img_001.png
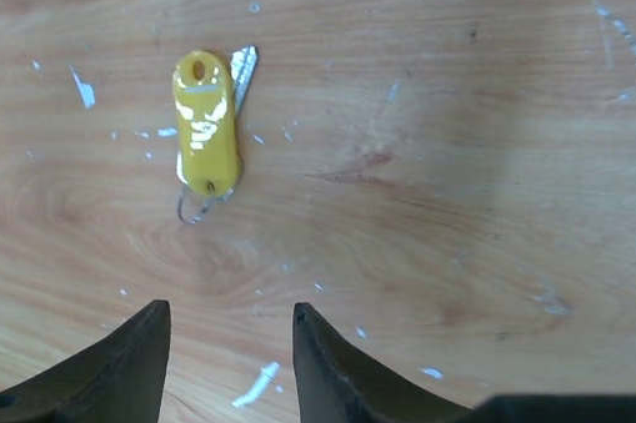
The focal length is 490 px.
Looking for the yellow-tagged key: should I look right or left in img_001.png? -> left
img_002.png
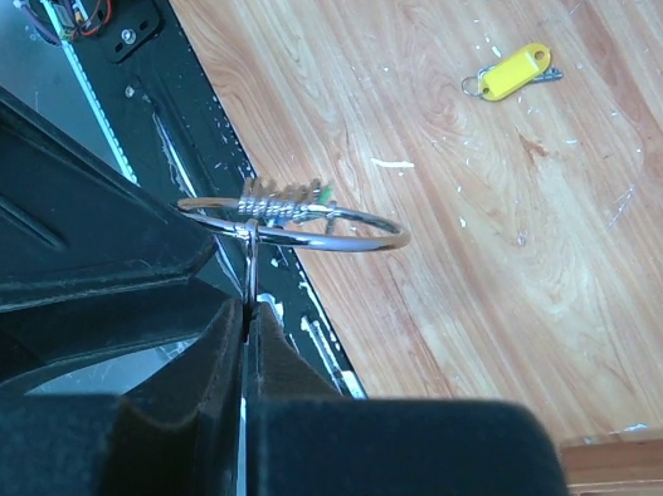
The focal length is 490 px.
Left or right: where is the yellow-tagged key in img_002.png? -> right
